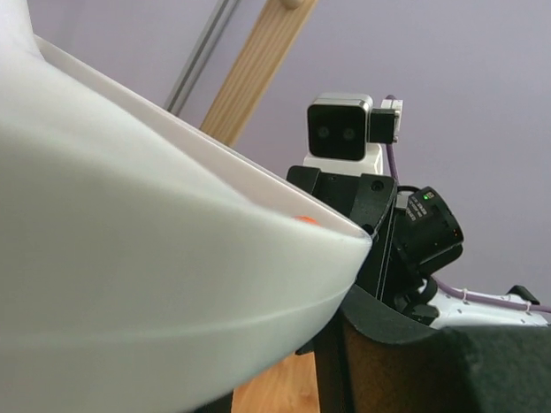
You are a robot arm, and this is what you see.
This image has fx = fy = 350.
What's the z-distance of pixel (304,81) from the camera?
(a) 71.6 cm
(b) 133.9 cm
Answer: a
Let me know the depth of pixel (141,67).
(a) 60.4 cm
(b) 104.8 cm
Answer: a
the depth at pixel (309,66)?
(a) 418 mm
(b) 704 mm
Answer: b
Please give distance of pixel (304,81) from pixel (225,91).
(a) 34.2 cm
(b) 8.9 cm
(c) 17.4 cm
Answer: a
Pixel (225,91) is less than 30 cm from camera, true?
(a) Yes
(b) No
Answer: b
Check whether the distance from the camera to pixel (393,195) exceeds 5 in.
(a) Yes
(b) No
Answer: a
